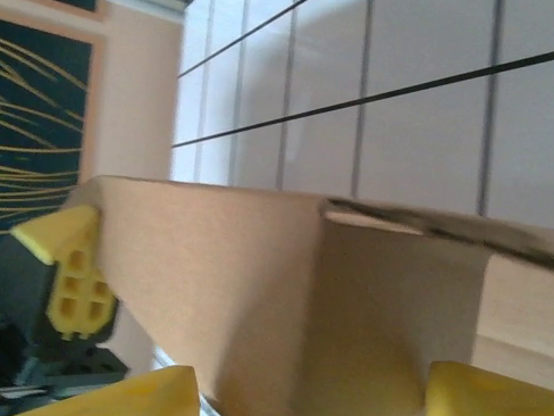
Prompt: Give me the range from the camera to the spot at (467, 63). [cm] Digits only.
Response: 23.7

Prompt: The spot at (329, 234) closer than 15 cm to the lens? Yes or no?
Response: Yes.

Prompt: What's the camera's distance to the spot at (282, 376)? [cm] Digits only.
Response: 7.7

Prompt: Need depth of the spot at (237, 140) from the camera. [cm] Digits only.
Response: 47.0

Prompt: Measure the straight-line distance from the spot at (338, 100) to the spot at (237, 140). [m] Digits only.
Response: 0.165

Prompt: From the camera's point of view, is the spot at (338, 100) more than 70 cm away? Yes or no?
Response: No.

